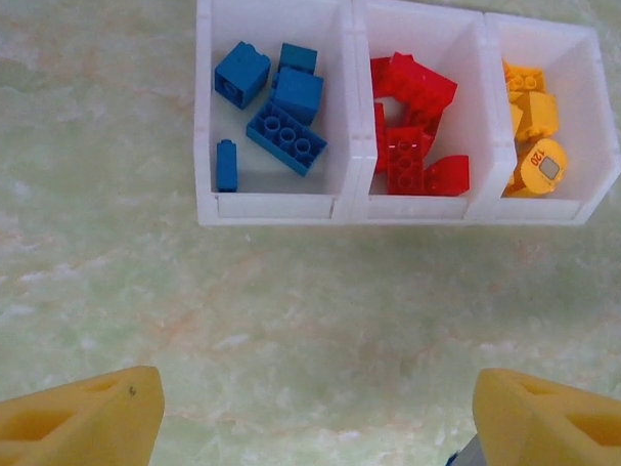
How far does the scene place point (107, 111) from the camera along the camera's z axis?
1.127 feet

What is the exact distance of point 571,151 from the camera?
0.389m

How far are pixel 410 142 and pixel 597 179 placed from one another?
17.6 centimetres

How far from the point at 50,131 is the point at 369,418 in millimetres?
357

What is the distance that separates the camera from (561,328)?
1.292 feet

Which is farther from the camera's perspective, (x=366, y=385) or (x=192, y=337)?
(x=366, y=385)

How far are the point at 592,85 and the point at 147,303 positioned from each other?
439 millimetres

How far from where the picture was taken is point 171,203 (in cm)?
33.9

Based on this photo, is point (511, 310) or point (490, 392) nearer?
point (490, 392)

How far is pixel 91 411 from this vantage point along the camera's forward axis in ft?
0.225

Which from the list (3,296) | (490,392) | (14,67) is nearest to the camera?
(490,392)

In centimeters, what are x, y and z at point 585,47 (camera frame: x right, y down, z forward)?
(26.0, -17.5, 37.6)

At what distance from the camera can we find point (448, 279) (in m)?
0.379

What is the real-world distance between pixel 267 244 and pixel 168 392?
14.1 centimetres

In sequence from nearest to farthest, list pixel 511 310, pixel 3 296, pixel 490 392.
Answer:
1. pixel 490 392
2. pixel 3 296
3. pixel 511 310

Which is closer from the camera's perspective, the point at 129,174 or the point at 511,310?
the point at 129,174

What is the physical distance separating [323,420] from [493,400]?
0.901 feet

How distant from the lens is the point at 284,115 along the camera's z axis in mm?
351

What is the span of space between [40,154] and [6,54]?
0.301ft

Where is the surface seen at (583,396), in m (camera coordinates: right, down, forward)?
(0.050, 0.030, 0.073)

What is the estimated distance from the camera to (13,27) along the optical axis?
13.43 inches

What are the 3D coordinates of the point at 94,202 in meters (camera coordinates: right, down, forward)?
(-0.176, -0.025, 0.326)

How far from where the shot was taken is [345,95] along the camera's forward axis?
307 mm
